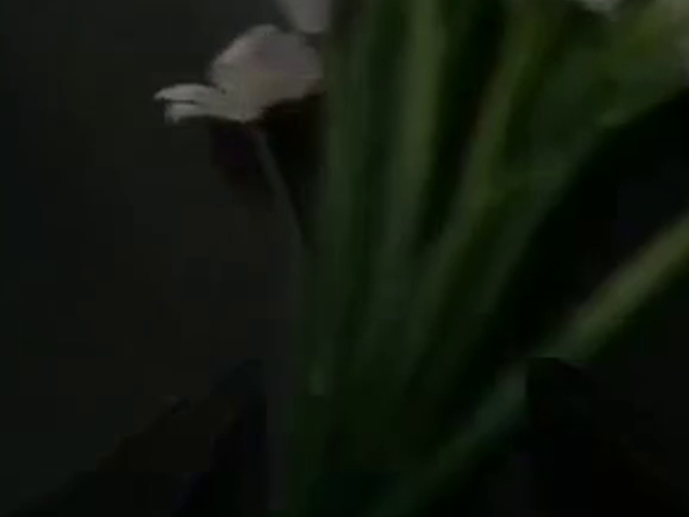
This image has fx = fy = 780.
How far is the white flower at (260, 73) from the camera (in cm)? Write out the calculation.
Actual size ~ 2.9 cm
Opposite edges: (198, 116), (305, 44)
Size in the image = sqrt((305 - 198)**2 + (116 - 44)**2) = 129 px
Depth = focal length * actual size / size in the image = 780 * 2.9 / 129 = 17.5 cm
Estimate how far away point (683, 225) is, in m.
0.14
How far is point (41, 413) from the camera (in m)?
0.17
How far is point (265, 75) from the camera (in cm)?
17.5
